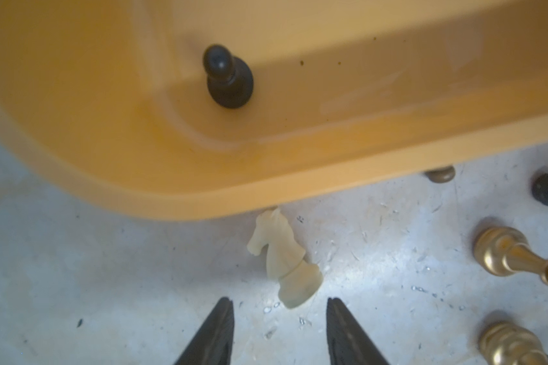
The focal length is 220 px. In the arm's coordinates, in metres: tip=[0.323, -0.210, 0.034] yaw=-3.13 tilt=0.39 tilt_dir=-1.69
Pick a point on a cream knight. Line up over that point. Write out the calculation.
Cream knight: at (279, 246)
Spot straight below the gripper: (271, 283)
Gap right in the picture ≈ 0.005 m
Gap up in the picture ≈ 0.019 m
Picture right, in the arm's axes = (cos(yaw), sin(yaw)) = (cos(-3.13), sin(-3.13)) = (-1.000, -0.012)
Picture up, in the arm's axes = (-sin(yaw), cos(yaw)) = (0.012, -1.000)
Move = gap right · picture right + gap up · picture up = 0.005 · (-1.000, -0.012) + 0.019 · (0.012, -1.000) = (-0.005, -0.019) m
Goal = tip + move = (0.323, -0.210) + (-0.005, -0.019) = (0.318, -0.229) m
Length of the move = √((-0.005)² + (-0.019)²) = 0.01965 m
Already lined up (within 0.02 m)? 0.01965 < 0.02, so yes
